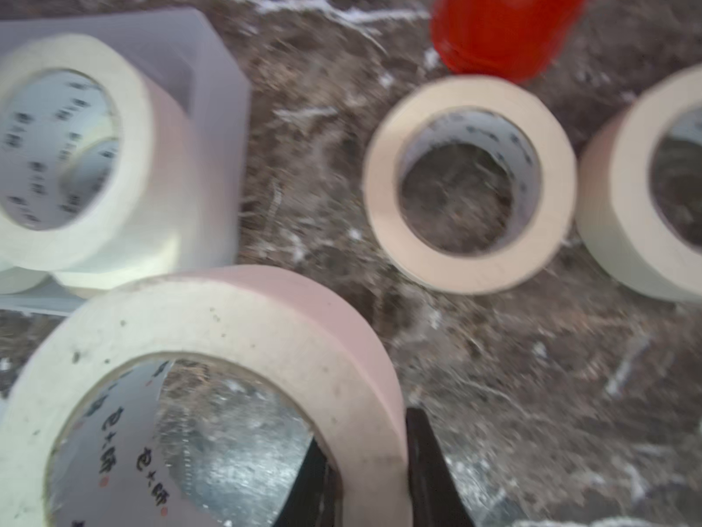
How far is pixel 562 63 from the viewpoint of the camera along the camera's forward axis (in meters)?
0.197

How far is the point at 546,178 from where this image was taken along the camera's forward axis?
0.159 metres

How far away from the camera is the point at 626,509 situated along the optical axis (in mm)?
172

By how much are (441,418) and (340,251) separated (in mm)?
124

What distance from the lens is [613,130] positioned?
16.3 centimetres

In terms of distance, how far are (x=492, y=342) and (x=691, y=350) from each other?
0.383ft

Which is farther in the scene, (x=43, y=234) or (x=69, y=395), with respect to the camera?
(x=43, y=234)

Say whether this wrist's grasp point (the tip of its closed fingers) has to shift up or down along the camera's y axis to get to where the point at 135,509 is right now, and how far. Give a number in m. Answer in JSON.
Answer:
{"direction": "down", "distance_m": 0.022}

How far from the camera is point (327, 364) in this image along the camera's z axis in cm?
7.0

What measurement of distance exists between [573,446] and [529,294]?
0.091m

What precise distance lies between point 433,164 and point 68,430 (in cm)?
21.0

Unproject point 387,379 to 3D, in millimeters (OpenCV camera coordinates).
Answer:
(10, 30, 81)

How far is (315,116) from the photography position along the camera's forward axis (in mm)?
221

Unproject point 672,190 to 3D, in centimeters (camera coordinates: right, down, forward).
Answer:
(20.5, -4.3, 18.1)

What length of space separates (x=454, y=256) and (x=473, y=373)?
7.8 cm

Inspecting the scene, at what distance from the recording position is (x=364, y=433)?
2.75 inches

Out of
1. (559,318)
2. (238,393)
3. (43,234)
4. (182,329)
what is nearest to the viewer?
(182,329)

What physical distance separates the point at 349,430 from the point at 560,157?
17.2cm

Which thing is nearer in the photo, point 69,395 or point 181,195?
point 69,395

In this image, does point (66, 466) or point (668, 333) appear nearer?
point (66, 466)

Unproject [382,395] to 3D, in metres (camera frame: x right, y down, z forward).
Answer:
(0.008, 0.030, 0.071)

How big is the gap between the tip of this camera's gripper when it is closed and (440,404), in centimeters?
11.8

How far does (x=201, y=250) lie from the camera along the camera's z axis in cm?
18.4

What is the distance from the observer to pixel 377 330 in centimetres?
20.2

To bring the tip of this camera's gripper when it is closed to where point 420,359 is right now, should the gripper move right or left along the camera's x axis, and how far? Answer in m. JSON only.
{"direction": "right", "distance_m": 0.043}

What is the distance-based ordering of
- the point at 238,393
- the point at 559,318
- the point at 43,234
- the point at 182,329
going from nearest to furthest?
the point at 182,329 < the point at 43,234 < the point at 559,318 < the point at 238,393

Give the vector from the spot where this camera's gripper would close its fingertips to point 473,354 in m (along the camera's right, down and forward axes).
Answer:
(0.077, 0.005, 0.097)
